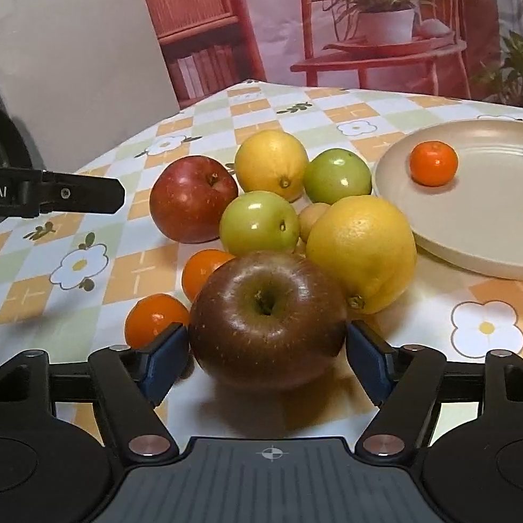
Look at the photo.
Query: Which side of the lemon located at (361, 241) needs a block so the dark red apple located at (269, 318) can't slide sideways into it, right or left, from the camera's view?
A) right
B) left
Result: B)
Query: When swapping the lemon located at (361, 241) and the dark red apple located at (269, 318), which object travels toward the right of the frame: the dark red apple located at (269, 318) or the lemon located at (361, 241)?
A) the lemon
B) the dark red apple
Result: B)
